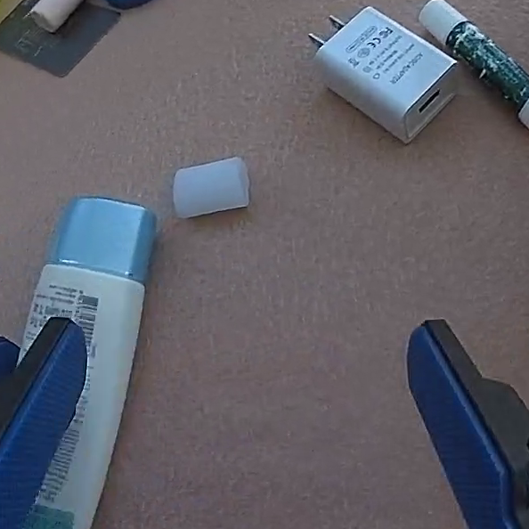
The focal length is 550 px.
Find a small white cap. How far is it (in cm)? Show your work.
Position in the image: (217, 185)
Edge pixels: (173, 195), (249, 180)
Apparent span = sqrt((249 - 173)^2 + (195 - 180)^2) = 77 px
Actual span: about 3.2 cm
Distance = focal length * actual span / apparent span = 550 * 3.2 / 77 = 22.9 cm
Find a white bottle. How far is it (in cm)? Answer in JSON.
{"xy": [98, 257], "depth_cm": 20.4}
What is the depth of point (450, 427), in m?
0.088
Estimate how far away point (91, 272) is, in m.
0.200
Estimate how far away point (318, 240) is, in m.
0.203
